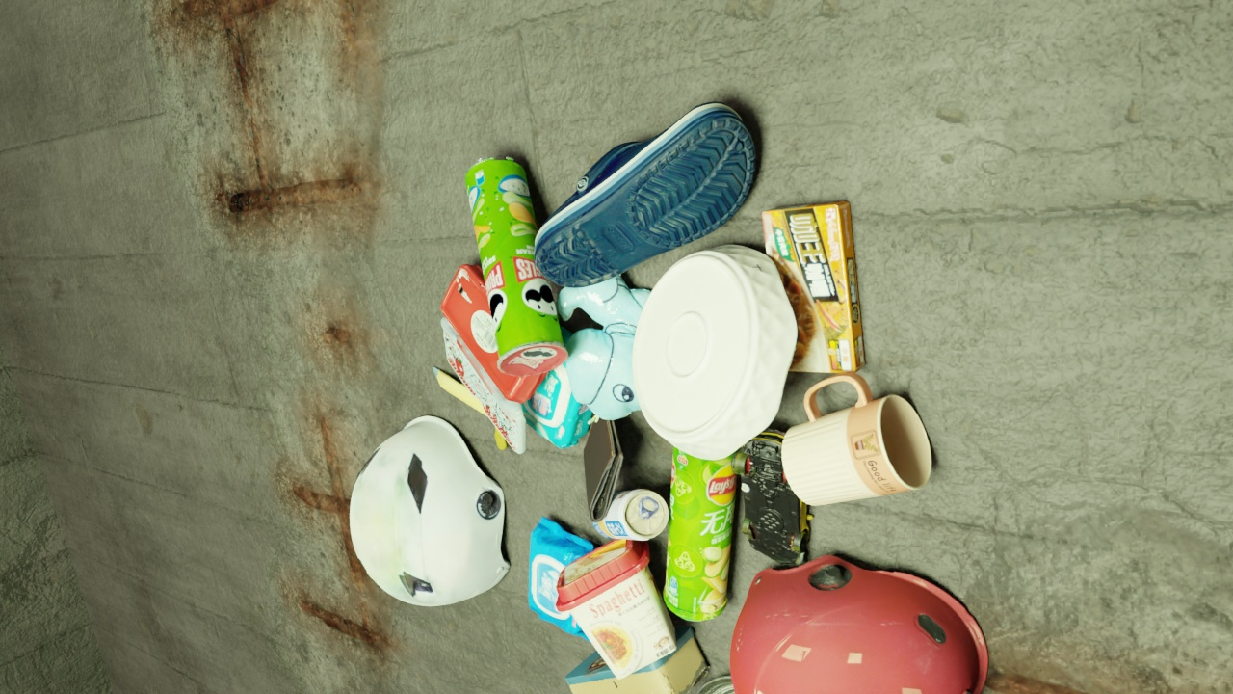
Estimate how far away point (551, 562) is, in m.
1.090
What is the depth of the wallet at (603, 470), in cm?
98.2
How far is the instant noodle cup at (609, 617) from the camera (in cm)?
100.2
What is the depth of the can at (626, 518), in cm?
97.1
